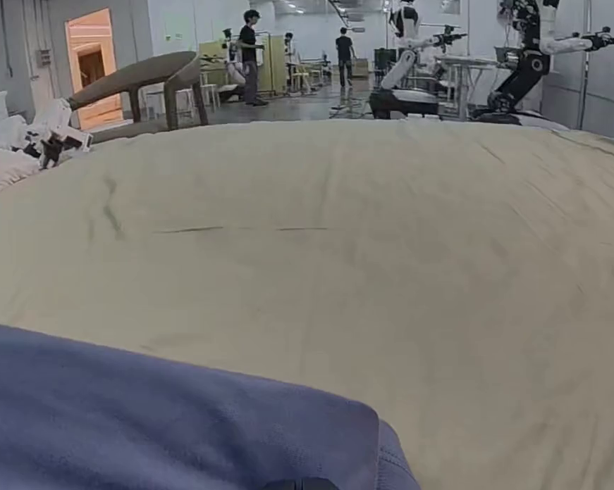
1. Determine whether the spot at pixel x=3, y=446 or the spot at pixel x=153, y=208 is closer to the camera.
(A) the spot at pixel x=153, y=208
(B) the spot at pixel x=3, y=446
(B) the spot at pixel x=3, y=446
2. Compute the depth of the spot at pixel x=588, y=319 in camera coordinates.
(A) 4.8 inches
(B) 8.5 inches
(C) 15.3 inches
(B) 8.5 inches
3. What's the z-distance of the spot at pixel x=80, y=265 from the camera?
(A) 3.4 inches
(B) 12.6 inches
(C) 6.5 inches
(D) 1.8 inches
(B) 12.6 inches
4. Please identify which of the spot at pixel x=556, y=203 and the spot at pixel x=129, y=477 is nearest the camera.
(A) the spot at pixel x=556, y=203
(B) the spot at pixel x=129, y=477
(B) the spot at pixel x=129, y=477
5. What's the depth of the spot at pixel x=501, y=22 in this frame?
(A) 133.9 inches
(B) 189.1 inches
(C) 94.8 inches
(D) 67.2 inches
(B) 189.1 inches
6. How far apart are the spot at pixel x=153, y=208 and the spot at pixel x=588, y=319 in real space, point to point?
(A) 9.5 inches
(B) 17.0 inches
(B) 17.0 inches
